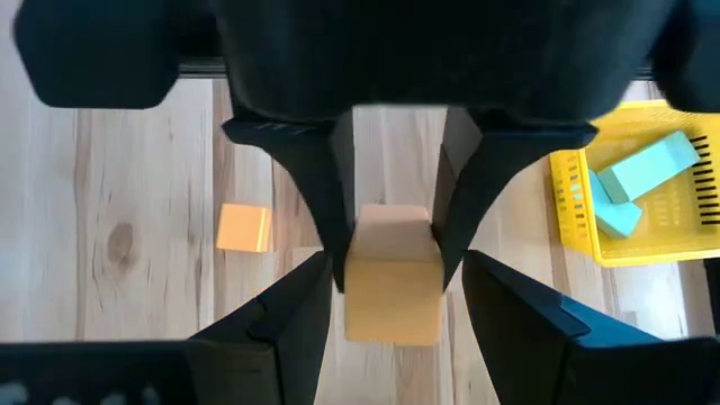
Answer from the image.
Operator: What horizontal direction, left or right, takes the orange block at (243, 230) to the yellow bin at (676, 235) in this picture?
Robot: Right.
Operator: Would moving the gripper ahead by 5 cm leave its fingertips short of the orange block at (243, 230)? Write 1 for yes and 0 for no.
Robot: 1
